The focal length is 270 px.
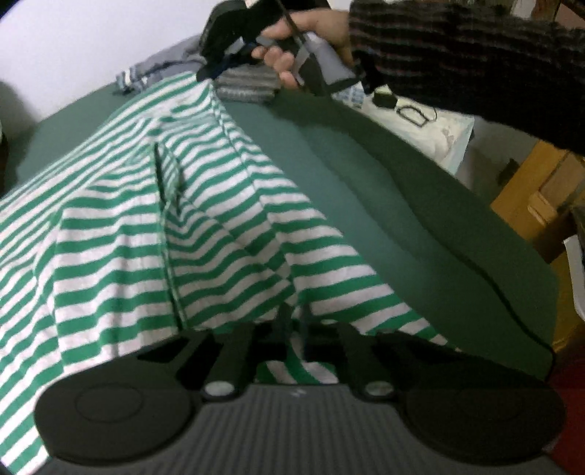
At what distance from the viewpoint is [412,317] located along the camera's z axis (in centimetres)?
18.4

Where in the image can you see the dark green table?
[420, 226]

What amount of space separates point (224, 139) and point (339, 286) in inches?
7.91

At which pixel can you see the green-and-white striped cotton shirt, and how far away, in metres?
(204, 234), 0.199 metres

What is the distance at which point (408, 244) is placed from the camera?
0.245m

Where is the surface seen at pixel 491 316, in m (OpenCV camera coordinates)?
(0.186, 0.072, 0.214)

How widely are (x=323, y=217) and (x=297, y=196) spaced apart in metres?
0.030

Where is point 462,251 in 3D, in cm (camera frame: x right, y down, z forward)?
(17.0, 0.9, 25.2)

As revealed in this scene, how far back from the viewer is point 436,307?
8.30 inches

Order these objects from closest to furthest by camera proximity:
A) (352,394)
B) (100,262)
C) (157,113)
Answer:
1. (352,394)
2. (100,262)
3. (157,113)

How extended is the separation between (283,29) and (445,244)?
0.263 metres

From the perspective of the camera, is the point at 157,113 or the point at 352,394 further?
the point at 157,113

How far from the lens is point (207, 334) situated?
3.49 inches

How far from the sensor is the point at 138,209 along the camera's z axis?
0.614ft

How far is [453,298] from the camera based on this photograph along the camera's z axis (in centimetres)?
21.8

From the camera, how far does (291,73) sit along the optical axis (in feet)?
0.735

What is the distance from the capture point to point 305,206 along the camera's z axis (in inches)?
9.21

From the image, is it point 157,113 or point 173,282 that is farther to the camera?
point 157,113

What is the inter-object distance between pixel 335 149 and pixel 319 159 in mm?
32
